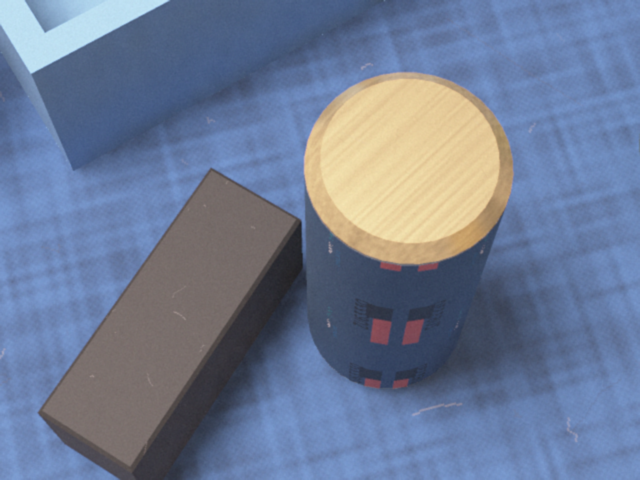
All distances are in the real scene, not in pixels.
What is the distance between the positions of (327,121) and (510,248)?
14.9 cm

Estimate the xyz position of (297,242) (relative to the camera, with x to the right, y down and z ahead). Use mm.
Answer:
(-7, 1, 429)

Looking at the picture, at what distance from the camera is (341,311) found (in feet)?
1.243

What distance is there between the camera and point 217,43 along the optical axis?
45.4cm

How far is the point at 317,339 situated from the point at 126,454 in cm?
7.9

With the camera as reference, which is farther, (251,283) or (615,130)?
(615,130)

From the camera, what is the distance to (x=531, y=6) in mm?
498

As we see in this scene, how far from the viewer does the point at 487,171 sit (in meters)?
0.328

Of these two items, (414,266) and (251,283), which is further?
(251,283)

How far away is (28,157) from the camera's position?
47.6 cm

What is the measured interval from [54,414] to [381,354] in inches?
3.94

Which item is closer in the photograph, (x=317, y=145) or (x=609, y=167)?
(x=317, y=145)

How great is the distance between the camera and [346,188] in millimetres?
327

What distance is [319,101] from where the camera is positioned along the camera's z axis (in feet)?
1.588

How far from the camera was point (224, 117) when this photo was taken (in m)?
0.482

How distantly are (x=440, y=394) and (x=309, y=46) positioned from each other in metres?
0.140

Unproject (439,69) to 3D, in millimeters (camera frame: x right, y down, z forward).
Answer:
(44, -63, 489)

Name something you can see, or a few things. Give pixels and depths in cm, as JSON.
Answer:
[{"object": "can", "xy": [399, 223], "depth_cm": 32.3}]
